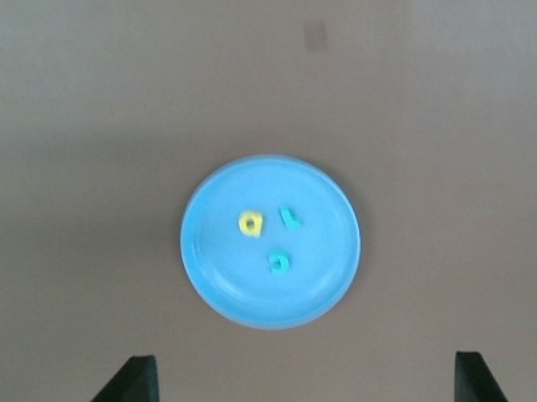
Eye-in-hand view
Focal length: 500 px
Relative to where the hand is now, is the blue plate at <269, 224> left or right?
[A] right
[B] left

[B] left

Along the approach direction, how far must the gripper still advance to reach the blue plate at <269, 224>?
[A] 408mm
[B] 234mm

[A] 408mm

